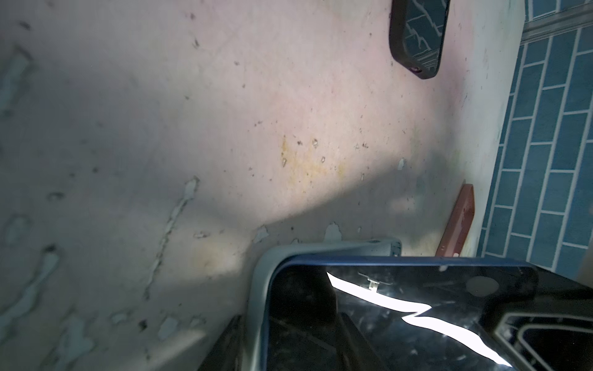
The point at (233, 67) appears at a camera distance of 79 mm.
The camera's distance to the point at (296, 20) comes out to 93 mm.
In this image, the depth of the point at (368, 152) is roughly 145 mm.
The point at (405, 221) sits 205 mm from the camera.
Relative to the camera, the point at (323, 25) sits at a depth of 103 mm.
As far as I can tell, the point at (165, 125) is 68 mm from the camera.
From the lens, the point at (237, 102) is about 82 mm away.
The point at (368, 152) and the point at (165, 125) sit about 124 mm from each other.
